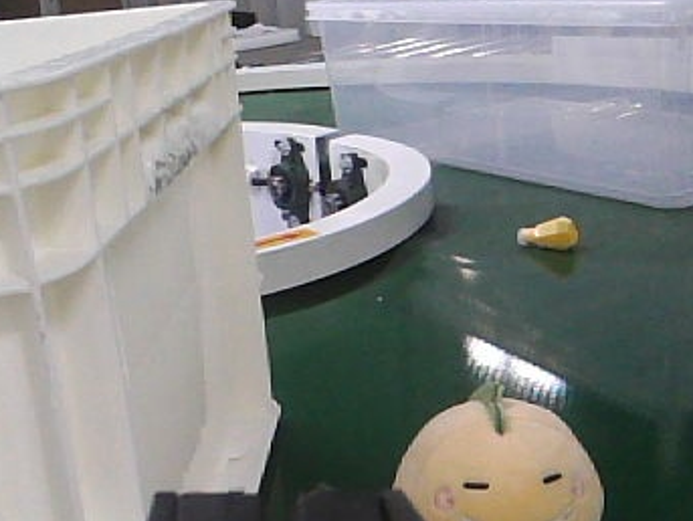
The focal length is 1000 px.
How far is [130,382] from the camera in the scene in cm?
32.3

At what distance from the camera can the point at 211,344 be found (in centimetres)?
46.5

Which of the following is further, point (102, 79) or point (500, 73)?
point (500, 73)

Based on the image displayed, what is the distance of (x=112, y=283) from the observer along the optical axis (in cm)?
28.6

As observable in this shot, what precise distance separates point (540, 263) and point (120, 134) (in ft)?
1.671

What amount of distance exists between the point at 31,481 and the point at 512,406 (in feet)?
0.595

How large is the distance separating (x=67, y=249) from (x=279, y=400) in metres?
0.327

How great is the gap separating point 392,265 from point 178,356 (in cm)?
39.9

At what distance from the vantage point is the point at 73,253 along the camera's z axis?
251mm

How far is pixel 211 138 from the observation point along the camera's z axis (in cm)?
41.6

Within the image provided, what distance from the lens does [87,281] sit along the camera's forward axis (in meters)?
0.256

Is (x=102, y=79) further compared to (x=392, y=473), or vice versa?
(x=392, y=473)

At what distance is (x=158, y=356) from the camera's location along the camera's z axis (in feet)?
1.190

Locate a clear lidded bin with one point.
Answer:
(603, 67)

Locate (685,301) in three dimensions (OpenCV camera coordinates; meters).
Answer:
(0.212, 0.026, 0.650)

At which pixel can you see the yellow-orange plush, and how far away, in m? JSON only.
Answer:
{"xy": [498, 499], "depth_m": 0.346}

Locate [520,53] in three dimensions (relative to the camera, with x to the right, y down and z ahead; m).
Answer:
(0.162, -0.195, 0.971)

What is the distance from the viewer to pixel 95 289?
0.848 feet

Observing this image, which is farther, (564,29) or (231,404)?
(564,29)
